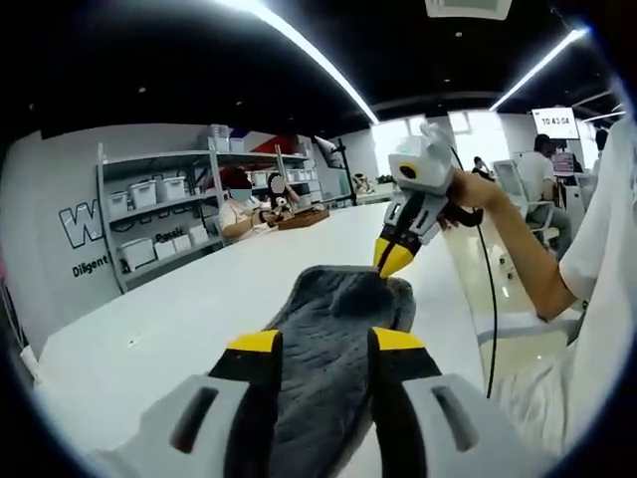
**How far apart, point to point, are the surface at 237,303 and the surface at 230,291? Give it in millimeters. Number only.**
95

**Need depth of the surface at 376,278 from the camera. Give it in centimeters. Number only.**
26.4

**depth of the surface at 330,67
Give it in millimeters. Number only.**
2107

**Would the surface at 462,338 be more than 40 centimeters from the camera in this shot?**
no

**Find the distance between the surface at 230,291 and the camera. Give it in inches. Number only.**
20.1

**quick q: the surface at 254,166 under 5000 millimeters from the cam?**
yes

